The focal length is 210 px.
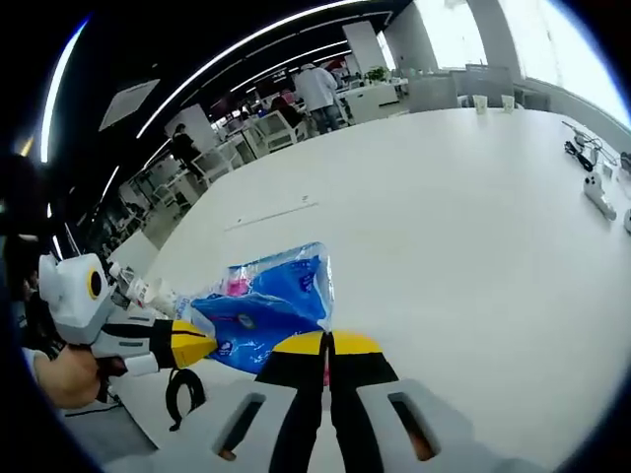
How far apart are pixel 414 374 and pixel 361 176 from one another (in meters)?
0.415

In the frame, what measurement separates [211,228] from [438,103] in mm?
1967

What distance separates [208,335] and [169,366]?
0.177ft

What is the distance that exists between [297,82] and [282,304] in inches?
112.25

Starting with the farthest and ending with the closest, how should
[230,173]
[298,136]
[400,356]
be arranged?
[298,136], [230,173], [400,356]

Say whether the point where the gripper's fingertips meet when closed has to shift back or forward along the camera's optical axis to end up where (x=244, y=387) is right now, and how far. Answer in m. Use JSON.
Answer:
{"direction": "back", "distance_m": 0.075}

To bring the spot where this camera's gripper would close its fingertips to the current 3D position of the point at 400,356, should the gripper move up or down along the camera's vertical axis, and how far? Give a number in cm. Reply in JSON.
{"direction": "down", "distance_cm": 6.3}

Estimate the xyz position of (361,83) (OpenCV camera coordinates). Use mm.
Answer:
(856, -3648, 3757)

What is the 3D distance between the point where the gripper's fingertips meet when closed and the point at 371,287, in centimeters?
13.6

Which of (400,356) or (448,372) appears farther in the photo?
(400,356)

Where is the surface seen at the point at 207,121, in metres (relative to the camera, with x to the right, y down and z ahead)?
(-3.121, -3.181, 4.251)

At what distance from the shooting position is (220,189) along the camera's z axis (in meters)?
0.873

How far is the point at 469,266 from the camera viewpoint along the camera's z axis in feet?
0.704

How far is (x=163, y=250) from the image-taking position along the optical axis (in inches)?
26.26

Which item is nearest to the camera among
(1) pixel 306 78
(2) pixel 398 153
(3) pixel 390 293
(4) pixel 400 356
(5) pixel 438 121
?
(4) pixel 400 356

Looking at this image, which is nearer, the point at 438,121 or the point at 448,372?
the point at 448,372

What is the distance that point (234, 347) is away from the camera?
157mm

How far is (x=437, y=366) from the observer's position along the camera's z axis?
0.155 metres

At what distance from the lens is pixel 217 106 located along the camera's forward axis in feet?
8.809

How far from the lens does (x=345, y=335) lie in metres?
0.102

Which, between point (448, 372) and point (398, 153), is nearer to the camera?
point (448, 372)

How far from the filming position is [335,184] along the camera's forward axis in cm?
47.7

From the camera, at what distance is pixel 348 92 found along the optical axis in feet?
7.820

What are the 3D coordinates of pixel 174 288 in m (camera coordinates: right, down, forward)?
(-0.393, 0.125, 0.430)

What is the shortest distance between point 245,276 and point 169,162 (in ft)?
19.807

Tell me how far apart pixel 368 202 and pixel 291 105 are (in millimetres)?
2724

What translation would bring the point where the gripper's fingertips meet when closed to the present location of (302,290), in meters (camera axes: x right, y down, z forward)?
(-0.027, -0.021, 0.014)
